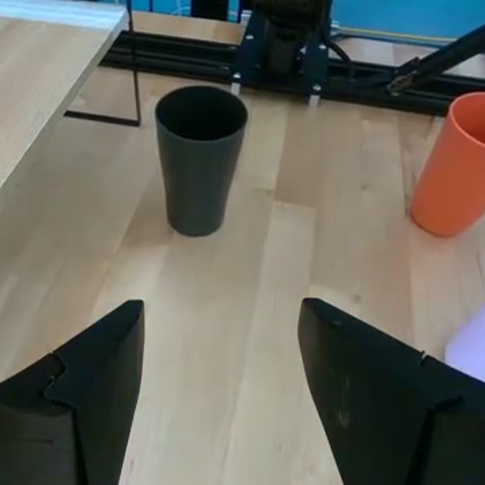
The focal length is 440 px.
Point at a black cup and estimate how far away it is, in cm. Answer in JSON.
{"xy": [201, 115], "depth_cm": 39.8}
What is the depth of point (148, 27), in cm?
71.6
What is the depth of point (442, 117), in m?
0.587
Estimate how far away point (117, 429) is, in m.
0.083
